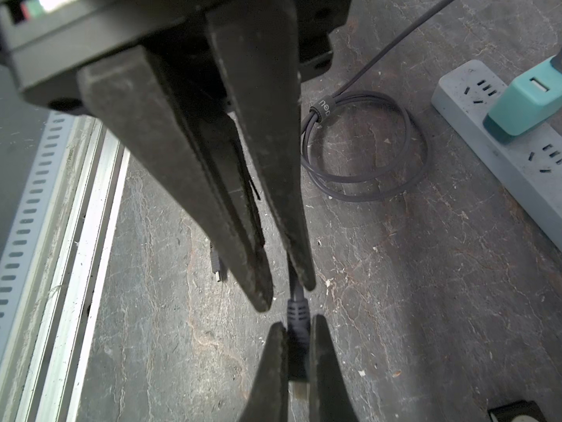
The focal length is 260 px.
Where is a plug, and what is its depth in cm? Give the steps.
Position in the image: (540, 90)
Endpoints: (514, 79), (550, 115)
Apparent span = sqrt((550 - 514)^2 + (115 - 79)^2) = 51 px
True span: about 3.6 cm
Depth = focal length * true span / apparent span = 260 * 3.6 / 51 = 18.4 cm
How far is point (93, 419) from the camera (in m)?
0.216
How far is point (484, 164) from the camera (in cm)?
23.1
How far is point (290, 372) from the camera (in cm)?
8.3
